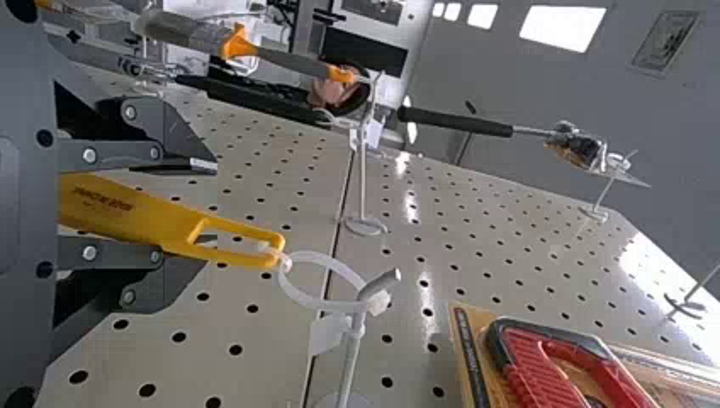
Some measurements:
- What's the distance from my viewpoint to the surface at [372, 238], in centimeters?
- Around 31.2 centimeters
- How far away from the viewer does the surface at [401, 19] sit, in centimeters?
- Around 278.0 centimeters
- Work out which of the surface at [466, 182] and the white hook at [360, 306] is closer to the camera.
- The white hook at [360, 306]
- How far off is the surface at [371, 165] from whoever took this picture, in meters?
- Around 0.444 meters
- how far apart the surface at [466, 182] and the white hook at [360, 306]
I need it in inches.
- Around 15.2 inches
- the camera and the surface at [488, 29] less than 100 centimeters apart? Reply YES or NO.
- NO
